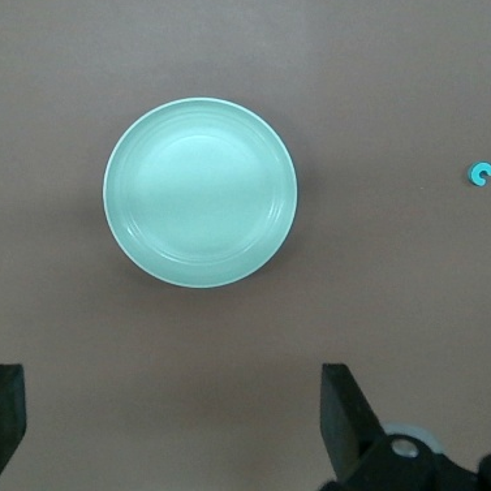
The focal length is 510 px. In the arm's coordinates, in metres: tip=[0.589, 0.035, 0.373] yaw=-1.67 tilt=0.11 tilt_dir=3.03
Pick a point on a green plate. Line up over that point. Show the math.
Green plate: pixel (199, 184)
Going straight down, the gripper lands at: (196, 174)
Error right in the picture ≈ 0.004 m
Error up in the picture ≈ -0.012 m
Picture right, in the arm's axes = (cos(yaw), sin(yaw)) = (cos(-1.67), sin(-1.67)) = (-0.099, -0.995)
Picture up, in the arm's axes = (-sin(yaw), cos(yaw)) = (0.995, -0.099)
Move = error right × picture right + error up × picture up = 0.004 × (-0.099, -0.995) + (-0.012) × (0.995, -0.099) = (-0.012, -0.003) m
Goal = tip + move = (0.589, 0.035) + (-0.012, -0.003) = (0.577, 0.032) m
Distance to move = √((-0.012)² + (-0.003)²) = 0.012 m
Lined up before the move (within 0.02 m)? 0.012 < 0.02, so yes
